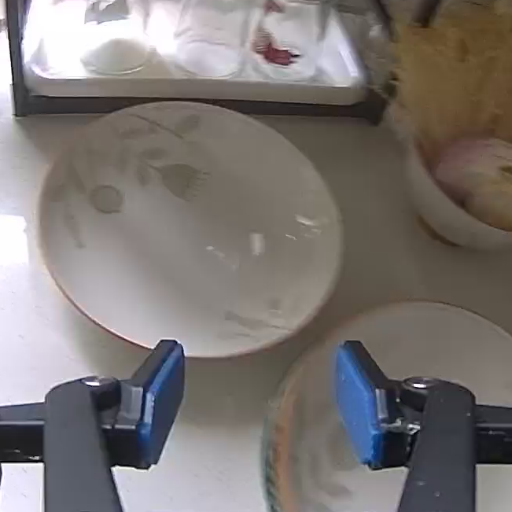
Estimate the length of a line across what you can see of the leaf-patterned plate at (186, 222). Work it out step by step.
Actual size ≈ 18.3 cm
Edges: (40, 193), (340, 263)
Size in pixels = √((340 - 40)² + (263 - 193)²) = 308 px
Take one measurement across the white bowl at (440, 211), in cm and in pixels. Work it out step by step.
Actual size ≈ 8.5 cm
Edges: (405, 177), (507, 246)
Size in pixels = √((507 - 405)² + (246 - 177)²) = 123 px
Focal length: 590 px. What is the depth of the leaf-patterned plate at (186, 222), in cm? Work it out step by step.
Distance from the camera = focal length · actual size / size in pixels = 590 · 18.3 / 308 = 35.1 cm
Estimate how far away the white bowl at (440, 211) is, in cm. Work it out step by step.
Distance from the camera = focal length · actual size / size in pixels = 590 · 8.5 / 123 = 40.8 cm
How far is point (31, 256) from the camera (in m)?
0.343
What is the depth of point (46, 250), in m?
0.310
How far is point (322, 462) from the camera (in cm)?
30.0
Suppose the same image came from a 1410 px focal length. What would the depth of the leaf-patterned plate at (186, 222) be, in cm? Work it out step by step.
Distance from the camera = focal length · actual size / size in pixels = 1410 · 18.3 / 308 = 83.8 cm
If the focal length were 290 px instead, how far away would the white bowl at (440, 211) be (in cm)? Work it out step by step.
Distance from the camera = focal length · actual size / size in pixels = 290 · 8.5 / 123 = 20.0 cm
